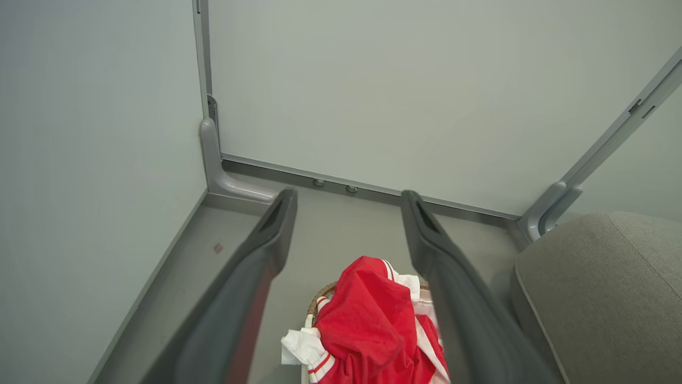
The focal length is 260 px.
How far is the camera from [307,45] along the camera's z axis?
0.517m

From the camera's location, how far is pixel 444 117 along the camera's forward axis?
613 millimetres

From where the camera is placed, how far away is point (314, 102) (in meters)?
0.593

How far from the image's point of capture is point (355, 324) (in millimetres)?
340

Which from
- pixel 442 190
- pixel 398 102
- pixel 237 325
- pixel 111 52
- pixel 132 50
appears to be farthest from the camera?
pixel 442 190

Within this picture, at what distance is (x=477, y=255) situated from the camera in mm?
757

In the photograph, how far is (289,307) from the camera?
52.0cm

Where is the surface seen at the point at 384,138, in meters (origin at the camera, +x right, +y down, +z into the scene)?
(0.105, -0.109, 0.652)

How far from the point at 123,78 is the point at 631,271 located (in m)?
0.758

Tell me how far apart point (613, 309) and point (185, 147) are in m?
0.754

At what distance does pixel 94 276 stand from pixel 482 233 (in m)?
0.925

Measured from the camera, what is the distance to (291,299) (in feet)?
1.751

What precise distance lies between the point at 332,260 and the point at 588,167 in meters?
0.745

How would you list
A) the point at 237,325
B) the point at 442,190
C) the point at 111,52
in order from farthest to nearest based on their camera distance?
the point at 442,190 > the point at 111,52 > the point at 237,325

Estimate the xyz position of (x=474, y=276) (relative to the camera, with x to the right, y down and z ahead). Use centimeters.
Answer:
(3.5, 2.5, 6.9)

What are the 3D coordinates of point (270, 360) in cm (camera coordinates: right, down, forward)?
(-12.5, 31.2, 44.4)

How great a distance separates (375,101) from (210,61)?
363mm

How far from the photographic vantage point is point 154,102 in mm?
342

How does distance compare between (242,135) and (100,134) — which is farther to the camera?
(242,135)

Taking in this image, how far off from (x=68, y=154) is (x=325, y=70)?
0.440 meters

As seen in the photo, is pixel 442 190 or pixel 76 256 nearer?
pixel 76 256

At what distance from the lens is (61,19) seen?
0.634 ft

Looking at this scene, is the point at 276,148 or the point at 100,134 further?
the point at 276,148
